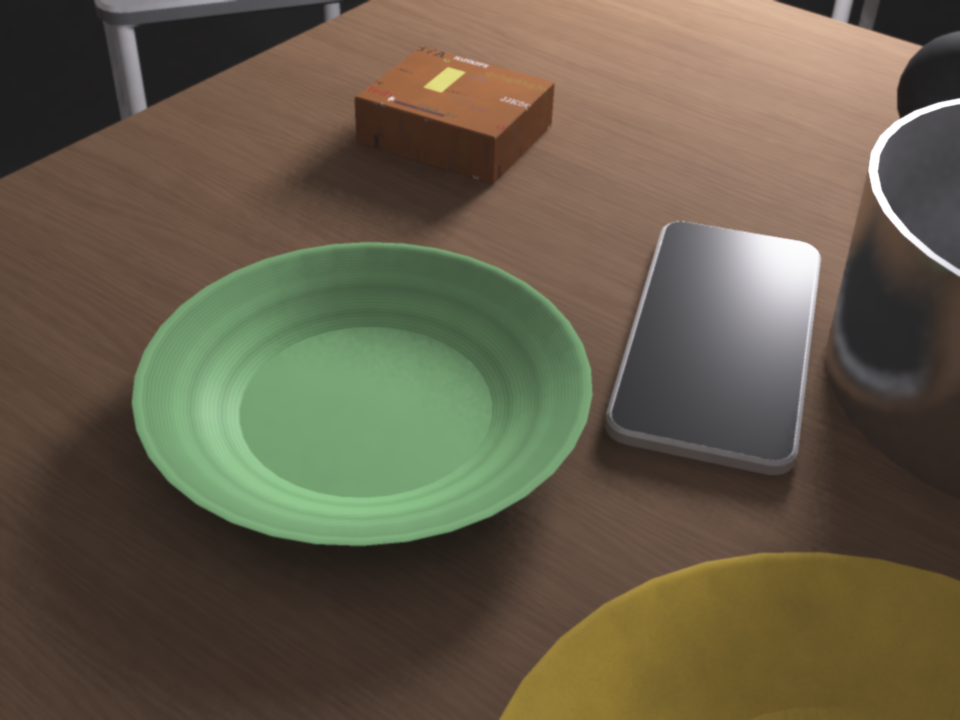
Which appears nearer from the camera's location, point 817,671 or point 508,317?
point 817,671

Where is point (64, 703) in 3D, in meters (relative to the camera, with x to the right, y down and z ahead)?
(-0.135, 0.112, 0.396)

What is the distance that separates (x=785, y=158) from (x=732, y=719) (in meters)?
0.369

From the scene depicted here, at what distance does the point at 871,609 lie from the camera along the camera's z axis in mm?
414

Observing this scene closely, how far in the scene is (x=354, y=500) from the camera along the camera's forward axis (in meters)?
0.460

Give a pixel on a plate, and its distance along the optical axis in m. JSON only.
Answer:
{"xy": [362, 393], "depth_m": 0.508}

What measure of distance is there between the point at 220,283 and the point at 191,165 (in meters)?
0.141

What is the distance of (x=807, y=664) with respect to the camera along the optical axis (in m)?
0.405

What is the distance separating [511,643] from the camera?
0.418 metres

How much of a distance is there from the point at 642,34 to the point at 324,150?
244mm

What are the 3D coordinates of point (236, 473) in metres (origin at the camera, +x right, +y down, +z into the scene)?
(-0.093, 0.043, 0.463)

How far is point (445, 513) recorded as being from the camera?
441mm

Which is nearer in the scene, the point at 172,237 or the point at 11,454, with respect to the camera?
the point at 11,454

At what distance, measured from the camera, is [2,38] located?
2.585 m

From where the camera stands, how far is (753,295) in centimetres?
56.0

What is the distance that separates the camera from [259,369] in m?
0.518

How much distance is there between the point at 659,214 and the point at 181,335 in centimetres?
25.4

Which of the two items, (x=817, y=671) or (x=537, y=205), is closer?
(x=817, y=671)
